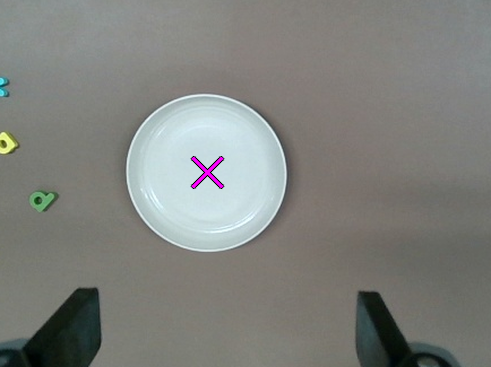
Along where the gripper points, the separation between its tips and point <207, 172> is 39.7 cm.
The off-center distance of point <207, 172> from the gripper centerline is 5.3 cm left.
